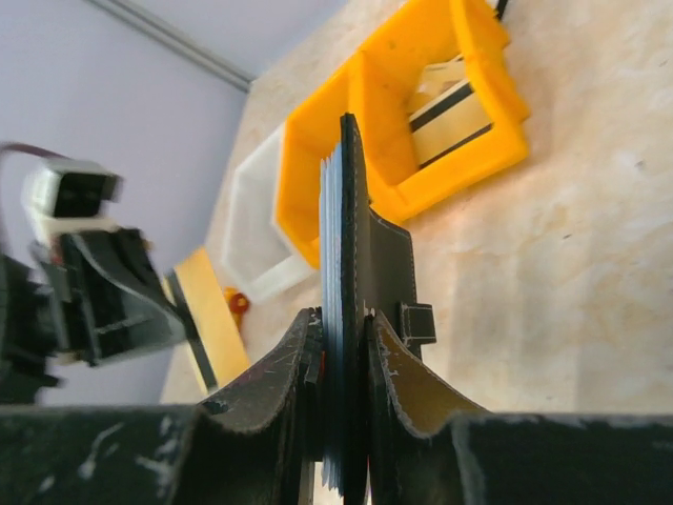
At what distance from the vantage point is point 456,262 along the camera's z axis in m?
0.361

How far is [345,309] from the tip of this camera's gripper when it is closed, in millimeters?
36

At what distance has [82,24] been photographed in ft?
2.696

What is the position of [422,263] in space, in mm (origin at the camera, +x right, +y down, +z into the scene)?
(75, 10, 393)

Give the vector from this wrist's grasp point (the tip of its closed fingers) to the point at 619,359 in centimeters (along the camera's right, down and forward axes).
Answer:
(15.6, 3.8, 9.6)

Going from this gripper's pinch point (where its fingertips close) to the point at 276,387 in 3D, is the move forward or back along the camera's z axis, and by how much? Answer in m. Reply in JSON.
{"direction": "back", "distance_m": 0.065}

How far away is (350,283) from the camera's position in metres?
0.115

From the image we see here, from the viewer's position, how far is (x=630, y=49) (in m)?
0.301

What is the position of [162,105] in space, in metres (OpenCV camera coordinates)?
(-0.335, -0.283, 0.891)

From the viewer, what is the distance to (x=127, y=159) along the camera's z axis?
0.842 m

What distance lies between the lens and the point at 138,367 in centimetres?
81.5

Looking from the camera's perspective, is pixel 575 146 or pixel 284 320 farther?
pixel 284 320

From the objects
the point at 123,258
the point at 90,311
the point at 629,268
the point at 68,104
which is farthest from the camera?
the point at 68,104

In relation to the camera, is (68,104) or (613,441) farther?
(68,104)

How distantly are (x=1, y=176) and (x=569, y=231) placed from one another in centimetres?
81.1

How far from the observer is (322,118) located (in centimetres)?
50.5

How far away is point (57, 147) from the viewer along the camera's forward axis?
2.551 ft

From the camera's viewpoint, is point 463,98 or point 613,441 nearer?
point 613,441

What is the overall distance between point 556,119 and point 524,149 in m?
0.045

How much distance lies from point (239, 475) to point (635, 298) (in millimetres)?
270

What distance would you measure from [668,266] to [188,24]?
0.903m

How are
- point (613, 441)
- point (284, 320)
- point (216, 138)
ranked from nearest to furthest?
point (613, 441) → point (284, 320) → point (216, 138)

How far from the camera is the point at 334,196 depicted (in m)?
0.120

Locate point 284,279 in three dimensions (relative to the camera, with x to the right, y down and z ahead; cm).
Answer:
(-5.6, 2.9, 50.1)

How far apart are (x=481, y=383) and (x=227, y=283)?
489 millimetres

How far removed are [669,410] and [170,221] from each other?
824 mm

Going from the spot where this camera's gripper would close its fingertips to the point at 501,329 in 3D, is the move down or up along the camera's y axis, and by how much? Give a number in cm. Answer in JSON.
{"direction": "down", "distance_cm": 3.2}
